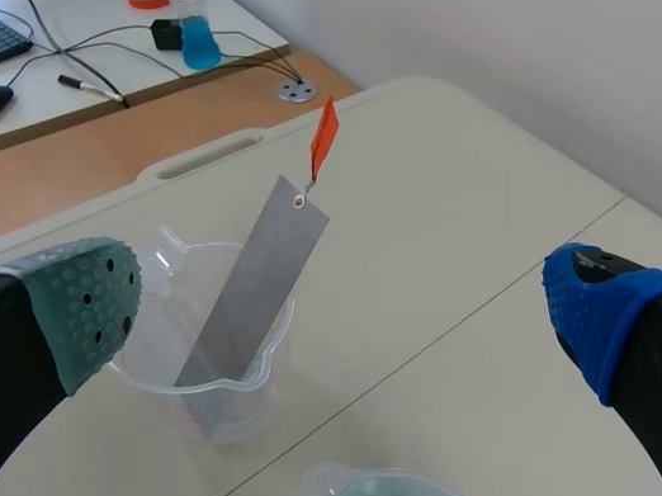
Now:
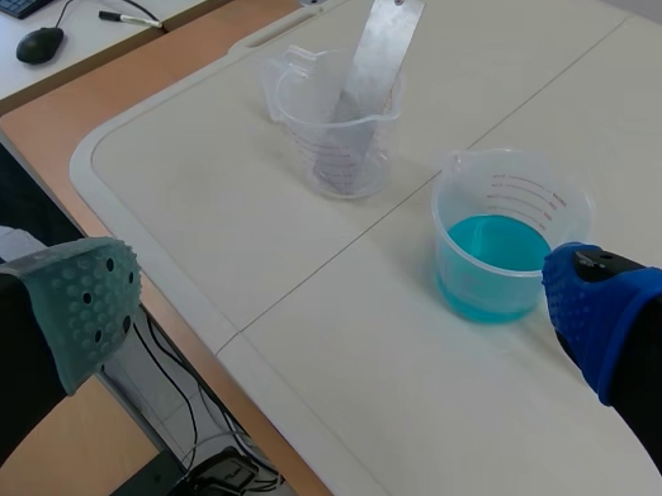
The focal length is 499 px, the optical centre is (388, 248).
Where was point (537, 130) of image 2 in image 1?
[487, 354]
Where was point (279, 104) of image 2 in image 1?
hidden
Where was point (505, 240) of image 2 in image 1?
out of view
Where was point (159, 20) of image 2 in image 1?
[120, 94]
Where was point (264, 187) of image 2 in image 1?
[107, 397]
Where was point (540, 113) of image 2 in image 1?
[496, 328]
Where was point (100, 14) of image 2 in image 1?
[60, 78]
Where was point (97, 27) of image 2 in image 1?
[52, 91]
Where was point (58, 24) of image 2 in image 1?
[11, 83]
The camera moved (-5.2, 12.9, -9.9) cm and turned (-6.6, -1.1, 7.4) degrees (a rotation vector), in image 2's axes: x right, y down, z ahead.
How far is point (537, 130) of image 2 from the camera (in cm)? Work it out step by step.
In image 1: (487, 354)
Lens distortion: small
Corrected for the turn = (487, 354) rotated by (6.6, 1.1, -7.4) degrees = (504, 282)
Parallax in y = 282 - 130 = 152 px
Pixels from centre = 282 - 248 = 34 px
Depth = (focal length · move down - pixels from centre · move ahead) / parallax = (499 · 12.9 - 34 · (-9.9)) / 152 = (6437.1 - (-336.6)) / 152 = 6773.7 / 152 = 44.6 cm
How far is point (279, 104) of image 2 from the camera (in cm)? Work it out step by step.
In image 1: hidden, so can't triangulate
Estimated depth ≈ 34.3 cm
